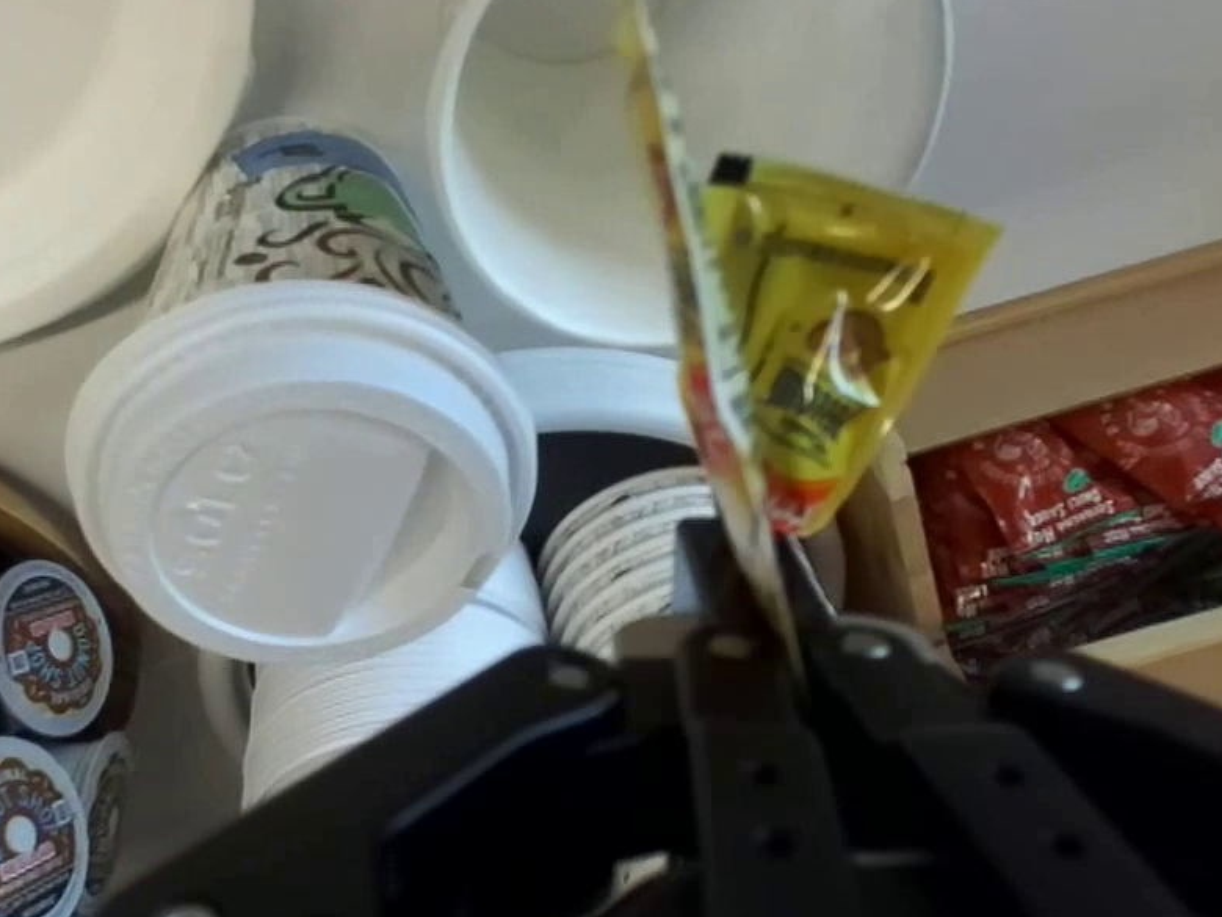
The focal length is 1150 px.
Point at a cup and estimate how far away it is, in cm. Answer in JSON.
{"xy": [298, 433], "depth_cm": 20.4}
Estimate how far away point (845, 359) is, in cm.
15.2
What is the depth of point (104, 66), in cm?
27.1
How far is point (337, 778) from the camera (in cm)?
10.3
